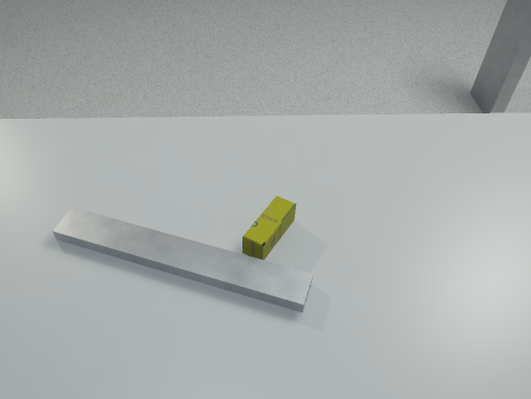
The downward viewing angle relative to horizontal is 44 deg.
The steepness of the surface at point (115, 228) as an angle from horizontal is 0 deg.
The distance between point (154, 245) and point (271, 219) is 11 centimetres.
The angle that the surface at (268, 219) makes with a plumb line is 90 deg.
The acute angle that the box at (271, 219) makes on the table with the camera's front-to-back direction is 27 deg.
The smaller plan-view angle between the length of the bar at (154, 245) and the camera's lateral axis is 17 deg.
